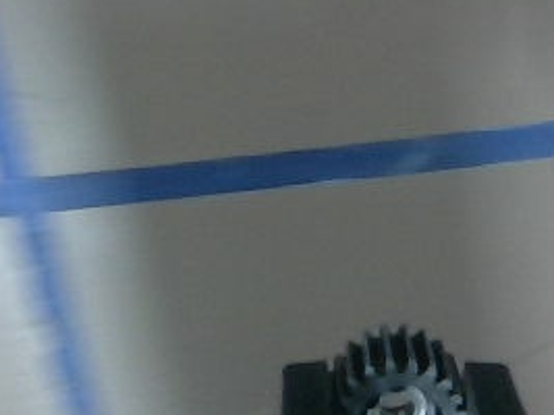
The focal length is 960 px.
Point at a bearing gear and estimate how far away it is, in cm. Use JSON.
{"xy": [401, 411], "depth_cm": 14.6}
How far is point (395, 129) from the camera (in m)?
0.286
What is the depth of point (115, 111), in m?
0.284
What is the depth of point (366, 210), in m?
0.295
